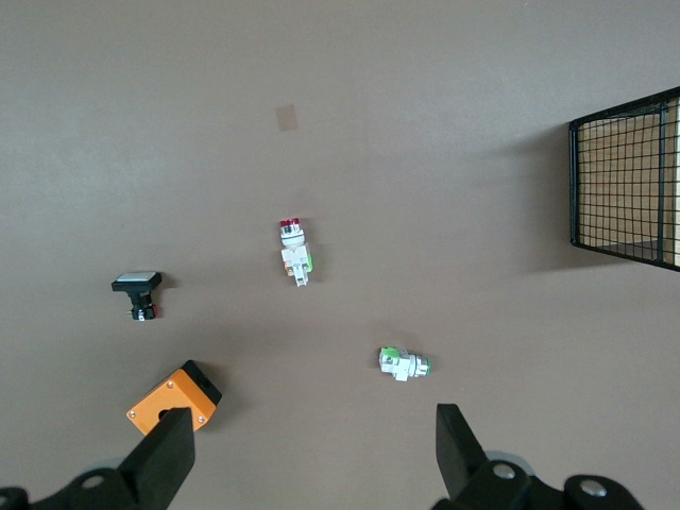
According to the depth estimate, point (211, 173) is 51.9 centimetres from the camera.
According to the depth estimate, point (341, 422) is 57.9 centimetres from the camera.
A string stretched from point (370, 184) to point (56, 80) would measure 40.4 centimetres.
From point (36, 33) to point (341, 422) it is 62.5 centimetres.
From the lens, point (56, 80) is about 49.9 centimetres away.
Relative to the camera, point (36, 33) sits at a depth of 48.9 centimetres.
